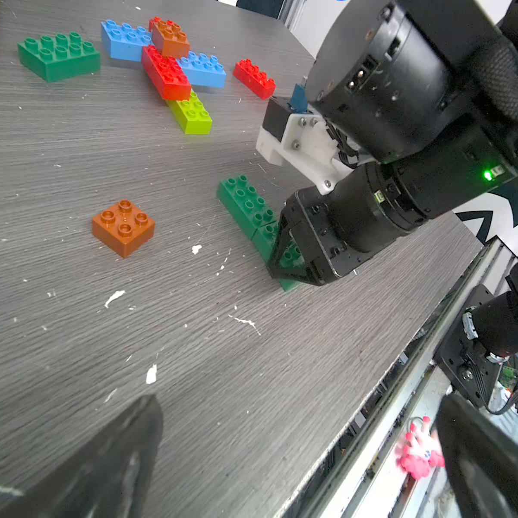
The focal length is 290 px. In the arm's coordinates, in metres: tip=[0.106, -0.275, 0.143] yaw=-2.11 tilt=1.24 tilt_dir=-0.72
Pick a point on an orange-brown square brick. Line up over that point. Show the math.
Orange-brown square brick: at (123, 225)
Where the gripper would land: (197, 464)
Error right in the image ≈ -0.092 m
Error up in the image ≈ 0.136 m
Image right, in the arm's axes = (cos(yaw), sin(yaw)) = (cos(-2.11), sin(-2.11)) = (-0.513, -0.858)
Image up, in the arm's axes = (-sin(yaw), cos(yaw)) = (0.858, -0.513)
Move = error right * image right + error up * image up = -0.092 * (-0.513, -0.858) + 0.136 * (0.858, -0.513) = (0.164, 0.009) m
New position = tip + move = (0.106, -0.275) + (0.164, 0.009) = (0.270, -0.266) m
Distance to move = sqrt(0.164^2 + 0.009^2) = 0.164 m
Lined up already (within 0.02 m)? 0.164 >= 0.02, so no
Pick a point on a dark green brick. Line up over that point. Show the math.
Dark green brick: at (60, 56)
Where the gripper would land: (197, 464)
Error right in the image ≈ -0.212 m
Error up in the image ≈ 0.306 m
Image right, in the arm's axes = (cos(yaw), sin(yaw)) = (cos(-2.11), sin(-2.11)) = (-0.513, -0.858)
Image up, in the arm's axes = (-sin(yaw), cos(yaw)) = (0.858, -0.513)
Move = error right * image right + error up * image up = -0.212 * (-0.513, -0.858) + 0.306 * (0.858, -0.513) = (0.371, 0.025) m
New position = tip + move = (0.106, -0.275) + (0.371, 0.025) = (0.477, -0.250) m
Distance to move = sqrt(0.371^2 + 0.025^2) = 0.372 m
Lined up already (within 0.02 m)? 0.372 >= 0.02, so no
